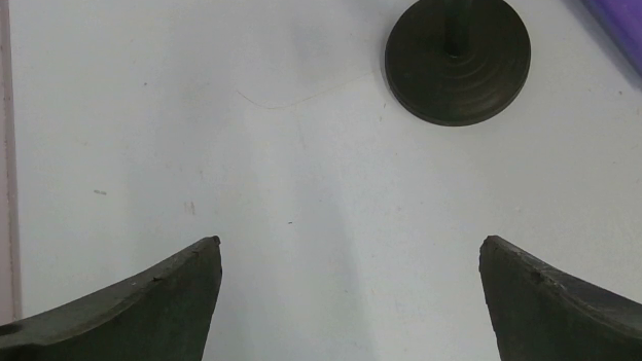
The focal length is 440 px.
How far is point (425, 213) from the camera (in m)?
0.329
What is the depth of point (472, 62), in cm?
32.4
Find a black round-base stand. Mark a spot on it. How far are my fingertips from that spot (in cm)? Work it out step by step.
Where the fingertips would meet: at (350, 247), depth: about 14.9 cm
Black round-base stand: at (459, 41), depth: about 30.8 cm
Ahead = object depth - fingertip depth = 30.8 - 14.9 = 15.9 cm
Right of the fingertips: about 7.4 cm
Down from the fingertips: about -12.3 cm
Total distance = sqrt(ahead^2 + right^2 + down^2) = sqrt(15.9^2 + 7.4^2 + (-12.3)^2) = 21.4 cm
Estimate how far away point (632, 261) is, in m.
0.296
